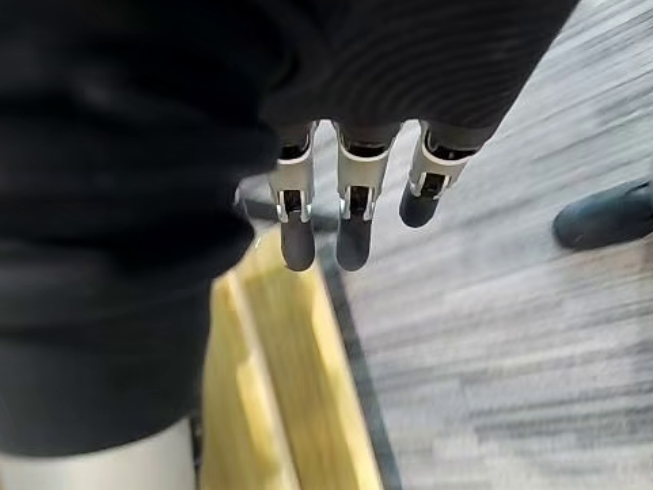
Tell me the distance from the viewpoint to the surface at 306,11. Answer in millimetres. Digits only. 53
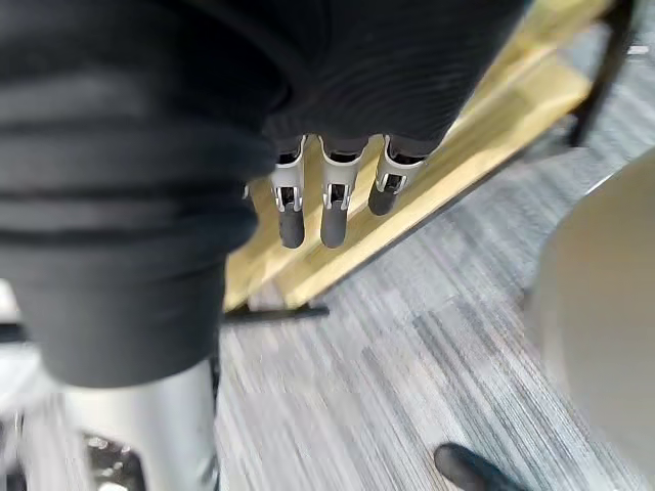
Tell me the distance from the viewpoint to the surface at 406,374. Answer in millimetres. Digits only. 580
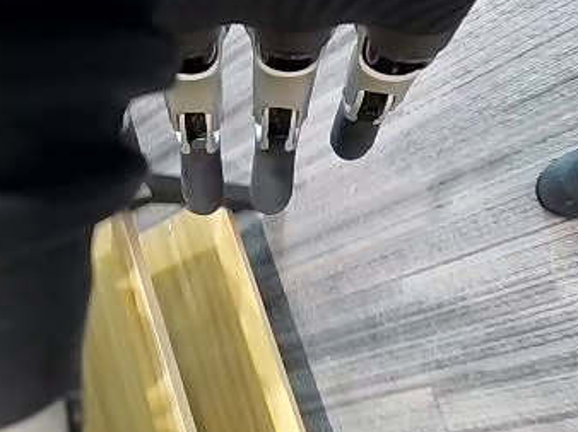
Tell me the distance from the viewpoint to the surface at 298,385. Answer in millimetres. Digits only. 673
